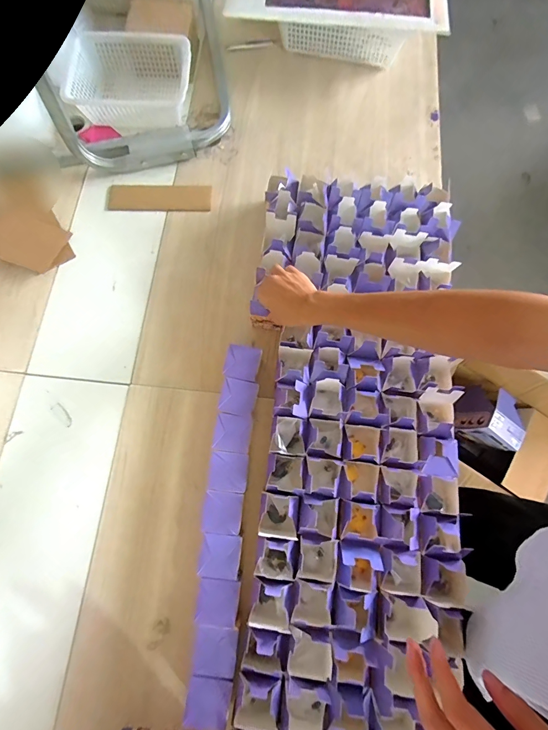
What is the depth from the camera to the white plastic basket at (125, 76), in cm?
79.4
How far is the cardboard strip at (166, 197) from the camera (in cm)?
77.1
